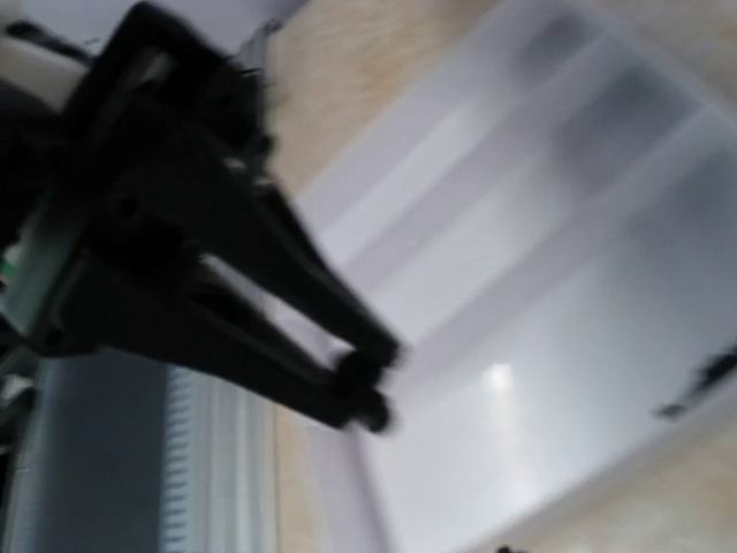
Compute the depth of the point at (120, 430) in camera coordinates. 54.3 cm
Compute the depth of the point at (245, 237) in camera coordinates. 13.4 cm
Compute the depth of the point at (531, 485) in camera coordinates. 24.9 cm
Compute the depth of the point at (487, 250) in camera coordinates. 32.0 cm
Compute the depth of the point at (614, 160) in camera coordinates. 28.4 cm
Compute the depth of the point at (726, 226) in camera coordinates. 23.0 cm
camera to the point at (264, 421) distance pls 39.8 cm
